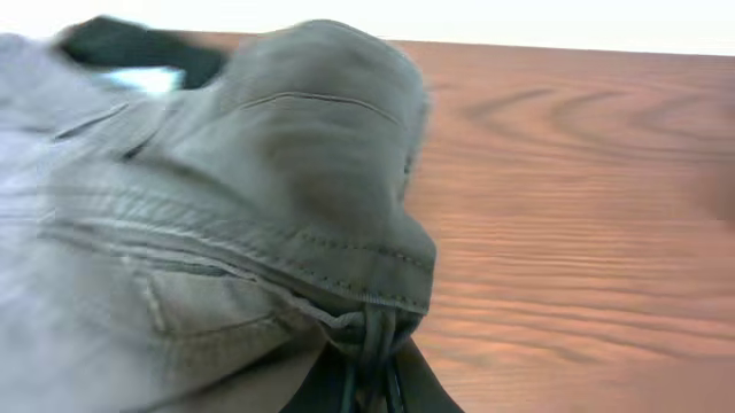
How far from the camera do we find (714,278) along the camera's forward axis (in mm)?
364

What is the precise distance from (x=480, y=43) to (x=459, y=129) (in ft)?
0.42

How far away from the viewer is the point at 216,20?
0.39 metres

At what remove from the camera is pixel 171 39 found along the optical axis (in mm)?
376

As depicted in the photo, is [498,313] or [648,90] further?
[648,90]

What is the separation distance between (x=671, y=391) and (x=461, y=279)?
0.20 metres

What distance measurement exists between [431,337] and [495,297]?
0.228 ft

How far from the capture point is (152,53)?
360 millimetres

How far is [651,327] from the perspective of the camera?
1.110ft

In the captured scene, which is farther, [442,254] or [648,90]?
[648,90]

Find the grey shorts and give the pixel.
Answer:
(264, 218)

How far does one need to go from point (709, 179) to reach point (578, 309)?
23.4 cm

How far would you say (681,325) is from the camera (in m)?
0.34

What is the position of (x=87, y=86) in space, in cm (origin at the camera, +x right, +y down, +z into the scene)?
(-24.5, -10.4, 31.9)

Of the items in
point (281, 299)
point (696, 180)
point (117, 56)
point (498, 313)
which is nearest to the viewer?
point (281, 299)

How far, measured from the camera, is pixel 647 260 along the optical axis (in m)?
0.36

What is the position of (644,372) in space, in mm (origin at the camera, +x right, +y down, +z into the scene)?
(239, 145, 323)

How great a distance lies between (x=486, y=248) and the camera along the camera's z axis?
0.35 metres
